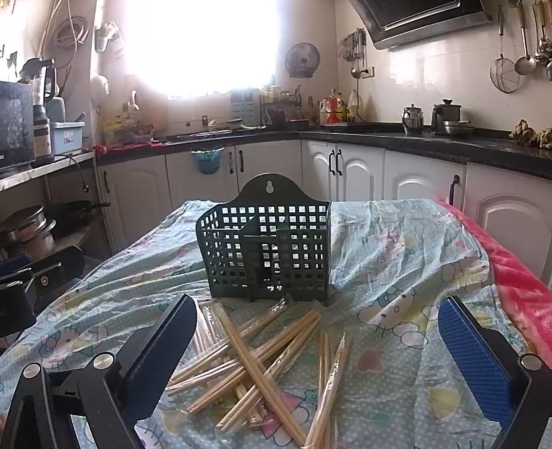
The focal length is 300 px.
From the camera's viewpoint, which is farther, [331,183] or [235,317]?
[331,183]

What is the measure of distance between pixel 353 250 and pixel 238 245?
0.237 meters

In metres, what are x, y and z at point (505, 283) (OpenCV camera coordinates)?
(0.343, 0.093, 0.348)

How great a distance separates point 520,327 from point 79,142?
6.035 feet

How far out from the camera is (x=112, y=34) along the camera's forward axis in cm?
157.6

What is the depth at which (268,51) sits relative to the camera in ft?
6.803

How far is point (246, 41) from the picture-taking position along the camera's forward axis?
2033 mm

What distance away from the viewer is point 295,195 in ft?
1.384

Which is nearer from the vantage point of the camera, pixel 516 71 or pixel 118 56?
pixel 516 71

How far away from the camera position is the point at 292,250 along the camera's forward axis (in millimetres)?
372

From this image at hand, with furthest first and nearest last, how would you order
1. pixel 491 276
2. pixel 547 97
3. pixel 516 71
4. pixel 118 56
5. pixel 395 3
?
pixel 118 56, pixel 395 3, pixel 516 71, pixel 547 97, pixel 491 276

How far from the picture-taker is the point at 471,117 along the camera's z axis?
1126mm

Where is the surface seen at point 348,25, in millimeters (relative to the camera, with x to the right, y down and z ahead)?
(524, -1592, 1944)

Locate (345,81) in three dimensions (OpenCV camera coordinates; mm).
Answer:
(523, -1134, 2124)

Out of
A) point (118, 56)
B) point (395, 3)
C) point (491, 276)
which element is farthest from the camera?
point (118, 56)

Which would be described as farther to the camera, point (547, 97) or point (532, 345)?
point (547, 97)

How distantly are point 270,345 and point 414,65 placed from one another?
5.640 feet

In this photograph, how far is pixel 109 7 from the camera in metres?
1.566

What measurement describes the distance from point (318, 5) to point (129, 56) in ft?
5.187

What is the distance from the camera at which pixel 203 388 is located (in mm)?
251

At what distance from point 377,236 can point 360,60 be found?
185.0 cm

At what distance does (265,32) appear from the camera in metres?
2.042

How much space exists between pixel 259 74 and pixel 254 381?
228.5 cm
